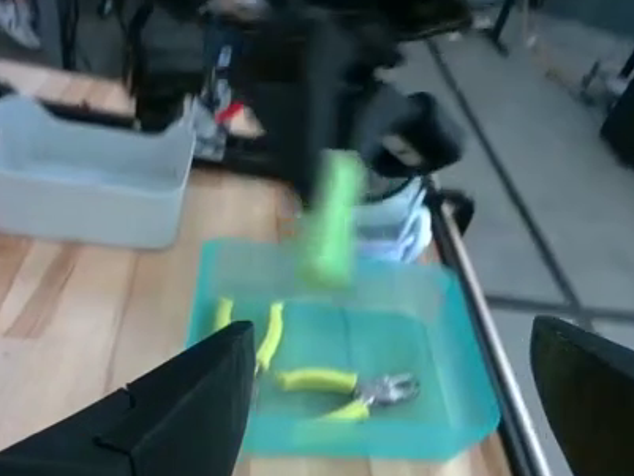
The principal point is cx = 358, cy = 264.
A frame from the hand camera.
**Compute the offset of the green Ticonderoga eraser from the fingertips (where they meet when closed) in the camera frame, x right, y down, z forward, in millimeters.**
(-20, -30, 86)

